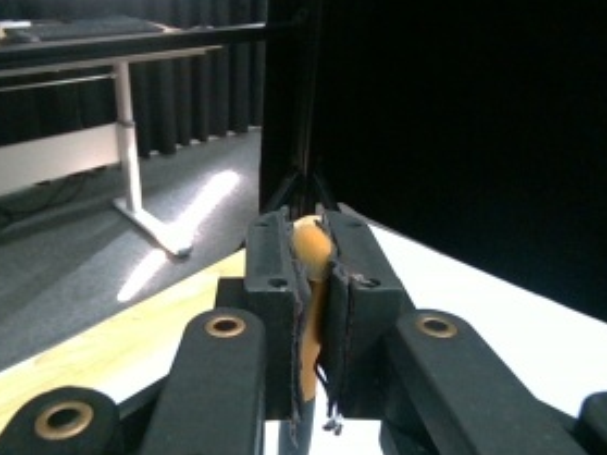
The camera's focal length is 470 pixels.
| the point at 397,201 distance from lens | 1.46 m |
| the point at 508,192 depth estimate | 1.19 m |
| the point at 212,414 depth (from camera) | 0.05 m |
